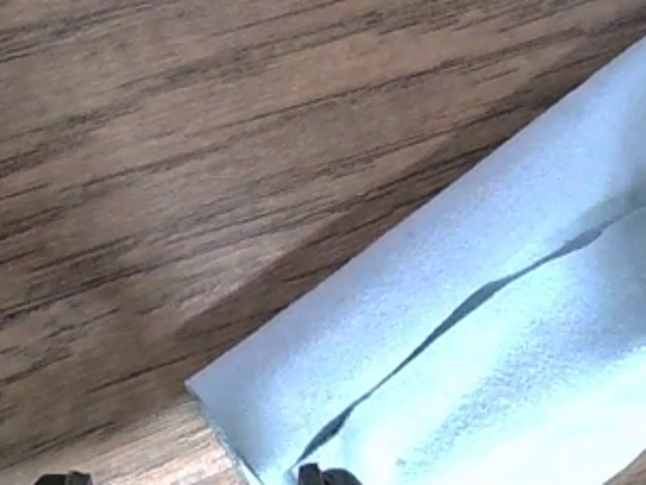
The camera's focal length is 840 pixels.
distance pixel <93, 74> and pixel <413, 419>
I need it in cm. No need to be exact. 7 cm.
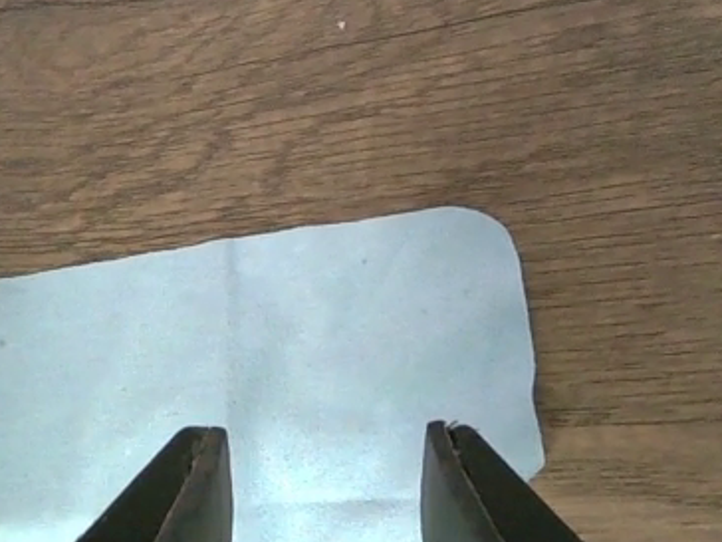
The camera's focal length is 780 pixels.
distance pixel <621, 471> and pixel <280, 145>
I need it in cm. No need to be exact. 9 cm.
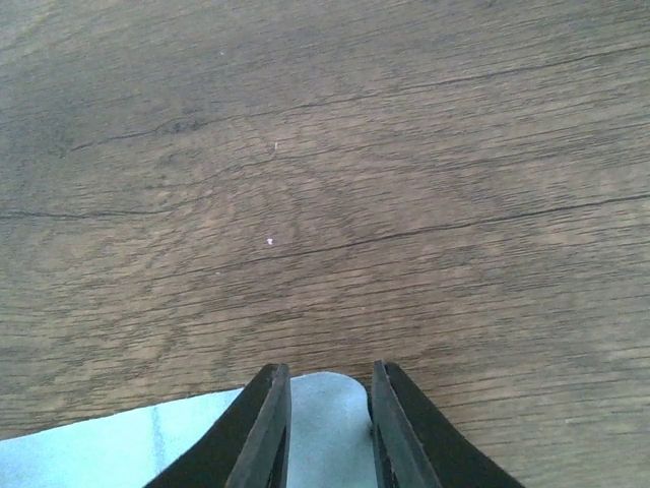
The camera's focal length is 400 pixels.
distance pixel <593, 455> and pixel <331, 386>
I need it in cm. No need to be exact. 6 cm.
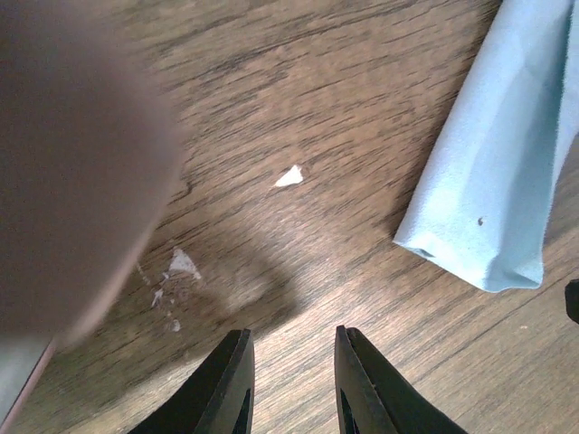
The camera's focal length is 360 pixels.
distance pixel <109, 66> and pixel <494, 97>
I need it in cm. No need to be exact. 11 cm.
